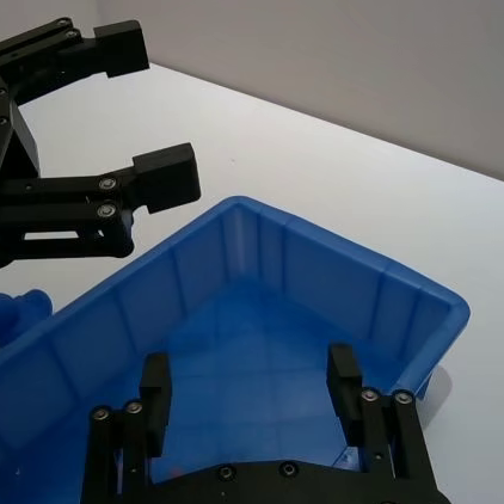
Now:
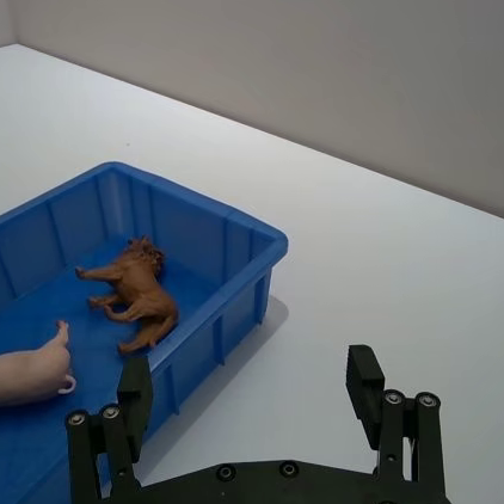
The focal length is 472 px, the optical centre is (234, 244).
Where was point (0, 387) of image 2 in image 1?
hidden
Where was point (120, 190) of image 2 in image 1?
[244, 227]
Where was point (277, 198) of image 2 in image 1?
[415, 228]
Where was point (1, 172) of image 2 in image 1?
hidden
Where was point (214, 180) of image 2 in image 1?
[338, 205]
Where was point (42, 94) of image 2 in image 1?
[139, 105]
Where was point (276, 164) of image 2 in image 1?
[407, 183]
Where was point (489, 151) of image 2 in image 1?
out of view
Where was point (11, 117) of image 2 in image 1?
[110, 132]
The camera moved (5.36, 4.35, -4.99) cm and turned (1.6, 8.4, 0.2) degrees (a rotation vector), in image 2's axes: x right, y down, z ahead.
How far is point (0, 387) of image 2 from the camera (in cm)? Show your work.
In image 1: hidden, so can't triangulate
Depth by eye ≈ 27.2 cm
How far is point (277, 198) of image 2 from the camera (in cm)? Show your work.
In image 1: (415, 228)
Lens distortion: small
Without the rotation = (415, 228) rotated by (-1.6, -8.4, -0.2) degrees = (339, 241)
Disparity in x = 339 - 277 = 62 px
Pixels from centre = 339 - 234 = 105 px
Depth = (focal length * move right - pixels from centre * move ahead) / disparity = (472 * 5.36 - 105 * (-4.99)) / 62 = (2529.92 - (-523.95)) / 62 = 3053.87 / 62 = 49.3 cm
